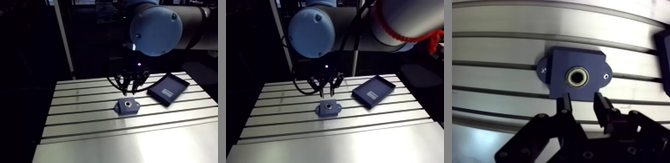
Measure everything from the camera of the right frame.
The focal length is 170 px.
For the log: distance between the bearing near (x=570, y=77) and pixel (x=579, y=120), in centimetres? 10.7cm
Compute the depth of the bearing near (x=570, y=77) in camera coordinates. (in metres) 0.238m
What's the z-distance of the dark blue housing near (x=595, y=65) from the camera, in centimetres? 23.4cm
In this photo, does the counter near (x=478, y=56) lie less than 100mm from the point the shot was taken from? No
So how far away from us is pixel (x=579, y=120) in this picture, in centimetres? 30.7cm
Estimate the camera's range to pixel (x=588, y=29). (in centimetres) 23.6cm
